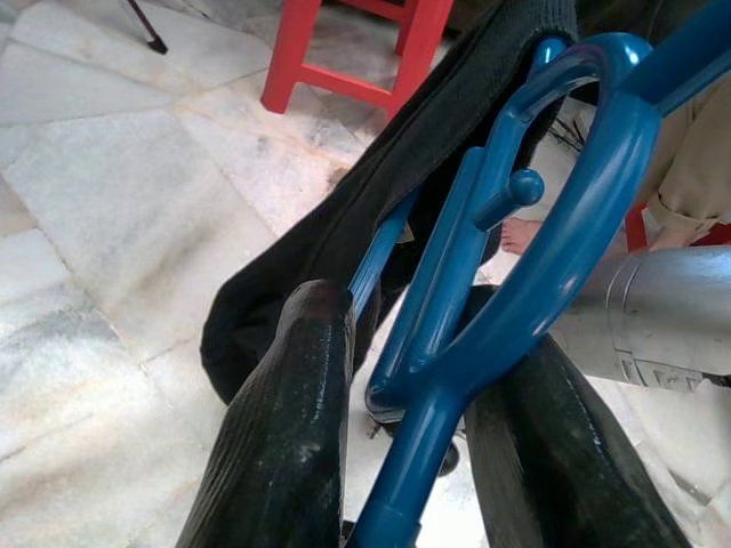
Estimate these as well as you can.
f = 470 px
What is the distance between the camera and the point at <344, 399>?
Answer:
approximately 6.3 centimeters
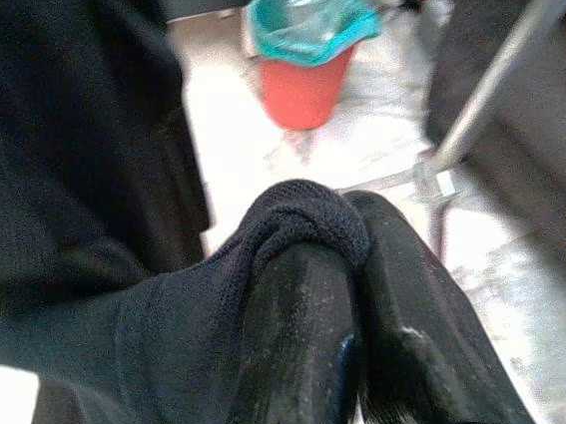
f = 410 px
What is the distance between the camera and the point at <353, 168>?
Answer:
approximately 96.6 centimeters
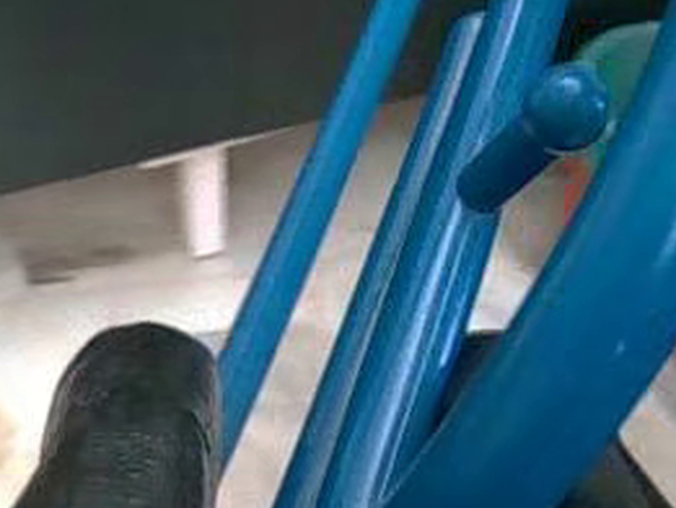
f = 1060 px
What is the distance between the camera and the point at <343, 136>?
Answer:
approximately 17.9 centimeters
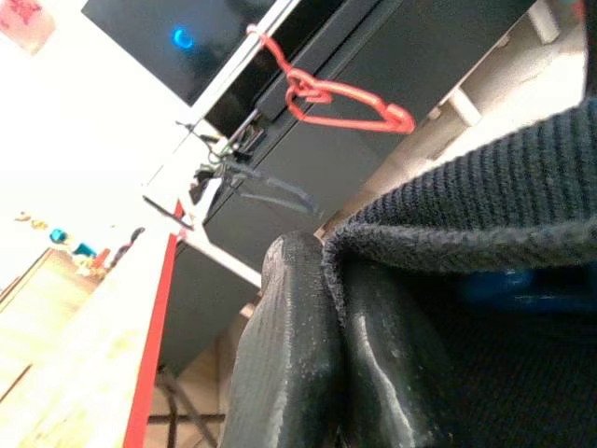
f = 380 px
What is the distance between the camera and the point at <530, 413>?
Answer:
approximately 7.9 centimeters
